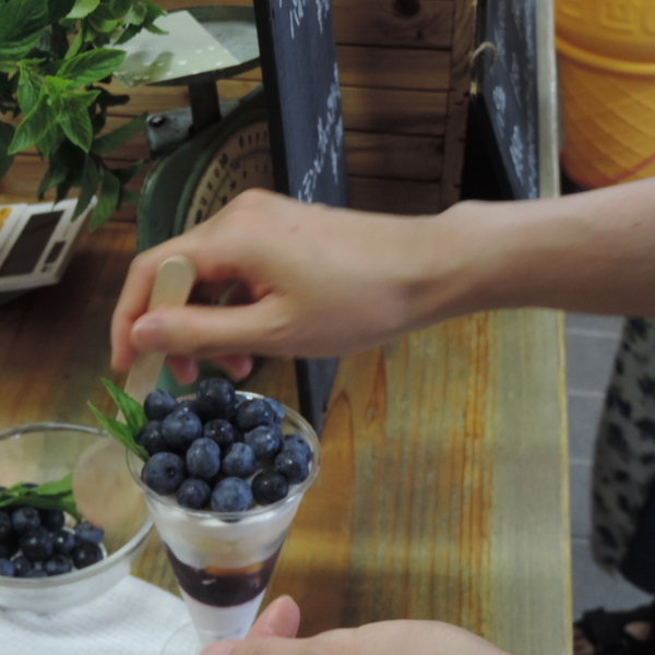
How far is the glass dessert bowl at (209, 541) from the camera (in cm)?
60.1
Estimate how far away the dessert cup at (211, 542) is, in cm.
60.1
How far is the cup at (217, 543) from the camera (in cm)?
60.1
